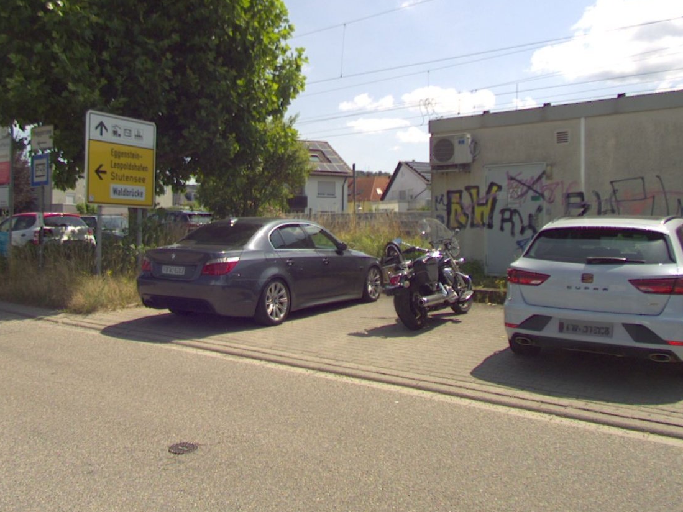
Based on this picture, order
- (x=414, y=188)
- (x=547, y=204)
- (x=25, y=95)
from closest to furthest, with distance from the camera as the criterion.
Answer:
(x=25, y=95) < (x=547, y=204) < (x=414, y=188)

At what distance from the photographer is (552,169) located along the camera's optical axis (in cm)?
1238

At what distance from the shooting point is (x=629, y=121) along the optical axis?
1163 cm

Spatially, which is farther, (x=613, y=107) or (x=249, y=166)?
(x=249, y=166)

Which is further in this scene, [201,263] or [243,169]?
[243,169]

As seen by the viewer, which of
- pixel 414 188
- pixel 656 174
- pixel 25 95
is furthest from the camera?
pixel 414 188

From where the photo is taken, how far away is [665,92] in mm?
11250

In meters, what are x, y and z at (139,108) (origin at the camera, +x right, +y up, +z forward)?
(-3.72, 2.63, 10.91)

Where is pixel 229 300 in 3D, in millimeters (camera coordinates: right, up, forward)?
(-1379, -527, 7481)

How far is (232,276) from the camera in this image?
24.7ft

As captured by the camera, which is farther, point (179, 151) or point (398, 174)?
point (398, 174)

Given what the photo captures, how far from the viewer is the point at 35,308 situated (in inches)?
373

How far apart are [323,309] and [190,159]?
6.97m

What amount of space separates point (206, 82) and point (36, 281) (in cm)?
477

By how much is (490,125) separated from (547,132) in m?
1.11

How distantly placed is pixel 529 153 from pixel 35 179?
9.46 meters

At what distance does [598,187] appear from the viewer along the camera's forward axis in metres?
12.0

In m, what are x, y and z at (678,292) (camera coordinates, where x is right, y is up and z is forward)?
(2.68, -0.27, 5.46)

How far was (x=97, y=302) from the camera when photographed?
9.00 m

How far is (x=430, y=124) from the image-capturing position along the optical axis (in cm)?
1373

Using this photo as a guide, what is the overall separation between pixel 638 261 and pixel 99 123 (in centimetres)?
795

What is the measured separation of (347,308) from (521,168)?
5.04m

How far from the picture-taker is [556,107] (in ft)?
40.2
